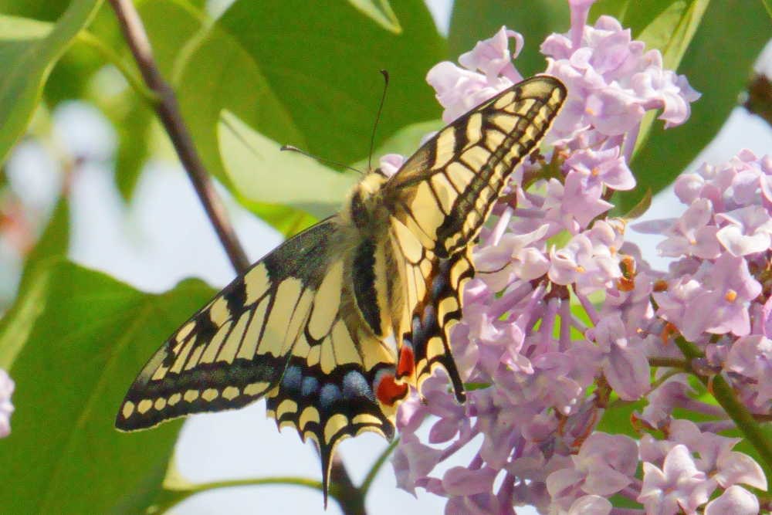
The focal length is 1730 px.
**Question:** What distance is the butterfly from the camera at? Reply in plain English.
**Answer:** It's 21.9 centimeters away.

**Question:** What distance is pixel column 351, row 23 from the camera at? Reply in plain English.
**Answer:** It's 25.2 centimeters away.

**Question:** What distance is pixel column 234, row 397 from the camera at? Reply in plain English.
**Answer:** It's 21.3 centimeters away.

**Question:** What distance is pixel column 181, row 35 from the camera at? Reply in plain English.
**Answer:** It's 27.2 centimeters away.

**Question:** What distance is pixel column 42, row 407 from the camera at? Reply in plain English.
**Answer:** It's 25.0 centimeters away.

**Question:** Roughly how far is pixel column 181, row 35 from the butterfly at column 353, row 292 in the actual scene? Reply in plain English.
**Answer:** Approximately 7.1 centimeters.

